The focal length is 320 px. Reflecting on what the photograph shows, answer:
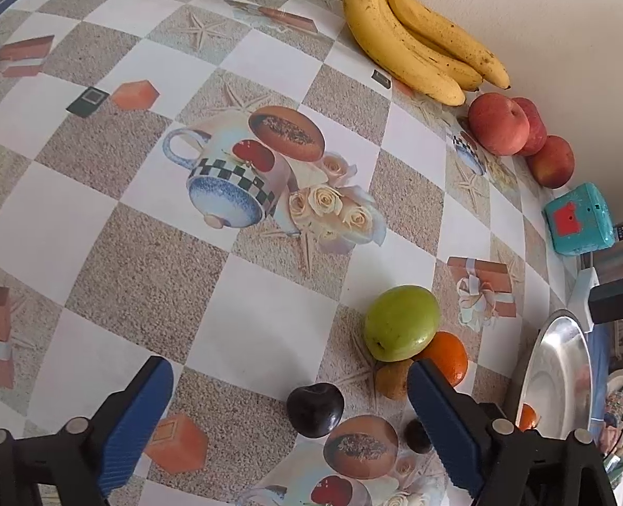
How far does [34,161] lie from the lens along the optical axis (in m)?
0.125

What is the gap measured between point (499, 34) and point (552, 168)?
0.638 ft

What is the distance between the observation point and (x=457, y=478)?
0.216 feet

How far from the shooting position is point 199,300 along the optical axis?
147mm

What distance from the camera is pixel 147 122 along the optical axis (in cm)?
16.1

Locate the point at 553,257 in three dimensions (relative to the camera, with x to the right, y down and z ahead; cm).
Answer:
(31.7, 0.2, 32.9)

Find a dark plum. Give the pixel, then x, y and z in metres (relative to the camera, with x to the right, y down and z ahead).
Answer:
[315,409], at (0.003, 0.071, 0.133)

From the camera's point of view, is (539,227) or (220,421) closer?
(220,421)

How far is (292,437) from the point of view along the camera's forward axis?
0.144 metres

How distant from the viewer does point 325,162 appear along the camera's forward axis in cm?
20.4

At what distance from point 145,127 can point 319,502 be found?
0.777 ft

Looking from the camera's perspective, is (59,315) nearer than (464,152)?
Yes

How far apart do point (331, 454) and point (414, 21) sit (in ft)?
1.278

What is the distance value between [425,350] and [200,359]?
0.123 metres

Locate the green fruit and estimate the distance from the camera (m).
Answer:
[402,323], 0.153 m

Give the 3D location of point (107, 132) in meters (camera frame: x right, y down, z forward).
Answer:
(-0.117, -0.073, 0.149)

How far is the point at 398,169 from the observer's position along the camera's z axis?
229mm

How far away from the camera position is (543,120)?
1.223 ft

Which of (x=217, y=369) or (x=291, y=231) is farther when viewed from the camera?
(x=291, y=231)
